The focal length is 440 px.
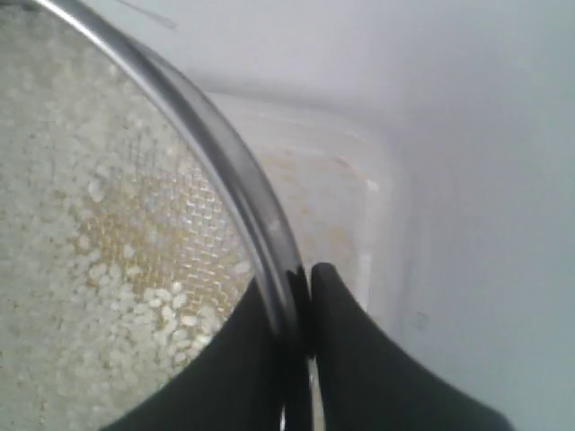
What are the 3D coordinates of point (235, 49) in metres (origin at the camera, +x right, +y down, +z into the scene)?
(-0.022, -0.065, 0.194)

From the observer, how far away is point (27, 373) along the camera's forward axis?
5.33 inches

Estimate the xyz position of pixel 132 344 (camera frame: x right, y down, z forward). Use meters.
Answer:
(-0.046, 0.044, 0.134)

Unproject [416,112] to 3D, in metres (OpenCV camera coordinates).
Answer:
(0.053, -0.035, 0.182)

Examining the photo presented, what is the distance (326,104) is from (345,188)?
0.036m

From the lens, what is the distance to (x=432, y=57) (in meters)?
0.179

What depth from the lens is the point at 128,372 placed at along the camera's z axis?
0.438ft

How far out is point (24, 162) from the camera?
0.440 feet

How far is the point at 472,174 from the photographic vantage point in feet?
0.588

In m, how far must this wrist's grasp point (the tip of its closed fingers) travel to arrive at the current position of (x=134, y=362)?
0.052

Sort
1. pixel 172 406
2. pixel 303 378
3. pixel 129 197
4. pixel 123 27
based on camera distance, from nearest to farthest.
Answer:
1. pixel 172 406
2. pixel 303 378
3. pixel 129 197
4. pixel 123 27

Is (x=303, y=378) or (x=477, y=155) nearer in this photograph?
(x=303, y=378)

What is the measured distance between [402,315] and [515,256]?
51 mm

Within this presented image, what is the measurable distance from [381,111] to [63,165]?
120 millimetres

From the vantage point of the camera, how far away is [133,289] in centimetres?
13.3

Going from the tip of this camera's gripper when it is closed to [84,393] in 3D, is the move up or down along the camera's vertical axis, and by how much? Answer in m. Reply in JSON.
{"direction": "down", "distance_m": 0.025}

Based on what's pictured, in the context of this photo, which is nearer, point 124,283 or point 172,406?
point 172,406

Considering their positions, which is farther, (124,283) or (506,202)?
(506,202)

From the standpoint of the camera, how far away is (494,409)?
18.2 centimetres

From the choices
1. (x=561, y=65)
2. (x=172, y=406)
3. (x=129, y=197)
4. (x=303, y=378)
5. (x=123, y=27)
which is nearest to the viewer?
(x=172, y=406)

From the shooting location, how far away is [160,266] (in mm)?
133

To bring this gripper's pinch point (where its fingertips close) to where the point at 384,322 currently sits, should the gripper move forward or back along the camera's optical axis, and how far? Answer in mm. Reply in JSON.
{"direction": "forward", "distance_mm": 69}

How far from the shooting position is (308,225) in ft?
0.632

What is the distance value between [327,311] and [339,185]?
0.099m

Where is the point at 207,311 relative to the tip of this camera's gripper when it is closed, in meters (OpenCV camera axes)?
(-0.025, 0.000, 0.012)

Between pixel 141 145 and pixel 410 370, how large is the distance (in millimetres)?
94

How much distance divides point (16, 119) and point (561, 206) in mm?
193
